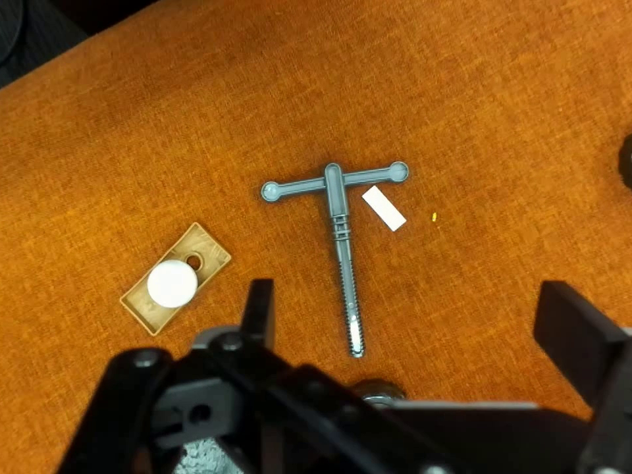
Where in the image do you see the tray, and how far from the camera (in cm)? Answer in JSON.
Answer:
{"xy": [147, 311], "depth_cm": 38.0}

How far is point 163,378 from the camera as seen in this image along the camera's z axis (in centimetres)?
10.2

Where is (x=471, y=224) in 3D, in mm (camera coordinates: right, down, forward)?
(119, -9, 368)

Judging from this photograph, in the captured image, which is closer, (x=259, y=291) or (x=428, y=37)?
(x=259, y=291)

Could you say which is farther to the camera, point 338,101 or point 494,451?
point 338,101

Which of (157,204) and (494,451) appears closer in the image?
(494,451)

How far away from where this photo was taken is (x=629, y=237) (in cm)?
36.1

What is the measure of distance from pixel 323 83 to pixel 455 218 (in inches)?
5.76

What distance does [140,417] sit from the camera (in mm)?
89

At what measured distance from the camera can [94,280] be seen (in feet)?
1.267

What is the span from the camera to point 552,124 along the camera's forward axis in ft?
1.199

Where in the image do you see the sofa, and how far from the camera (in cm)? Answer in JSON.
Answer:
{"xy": [490, 86], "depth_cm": 36.9}

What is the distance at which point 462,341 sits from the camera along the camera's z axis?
1.207 ft

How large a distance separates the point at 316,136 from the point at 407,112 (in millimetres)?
73

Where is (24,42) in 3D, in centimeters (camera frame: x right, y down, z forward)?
(-53.0, -35.4, 88.4)

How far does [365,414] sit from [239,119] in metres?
0.329

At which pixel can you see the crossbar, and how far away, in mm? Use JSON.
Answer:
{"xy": [302, 186], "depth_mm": 368}

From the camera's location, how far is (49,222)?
390 millimetres

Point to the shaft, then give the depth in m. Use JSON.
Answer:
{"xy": [348, 284], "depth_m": 0.361}

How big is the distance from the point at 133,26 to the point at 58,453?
13.67 inches

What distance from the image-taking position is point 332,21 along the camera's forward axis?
379mm
